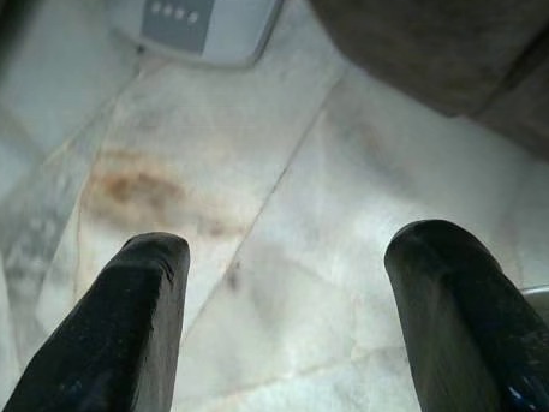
The distance from the camera to the spot at pixel <299, 29> is 63 cm.
Judging by eye, the pale stone floor at <266, 270> is 63 cm from the camera.
Between the spot at pixel <306, 239> and the spot at pixel <150, 286>, the object deeper in the scene is the spot at pixel <306, 239>.
